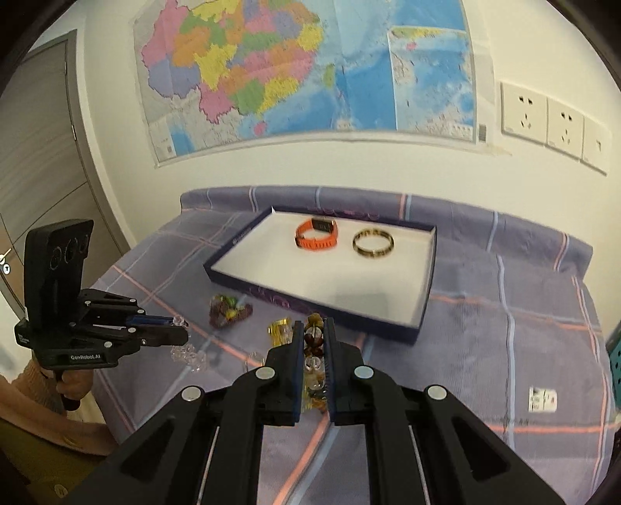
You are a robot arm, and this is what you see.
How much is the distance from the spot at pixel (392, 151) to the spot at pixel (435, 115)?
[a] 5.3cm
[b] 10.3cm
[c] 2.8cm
b
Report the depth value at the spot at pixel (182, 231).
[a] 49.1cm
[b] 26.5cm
a
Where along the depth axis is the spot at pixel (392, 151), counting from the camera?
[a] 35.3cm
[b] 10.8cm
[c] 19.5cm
a
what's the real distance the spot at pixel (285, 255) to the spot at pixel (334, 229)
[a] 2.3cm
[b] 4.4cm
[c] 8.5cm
c
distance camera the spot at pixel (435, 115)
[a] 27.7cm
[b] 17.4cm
a
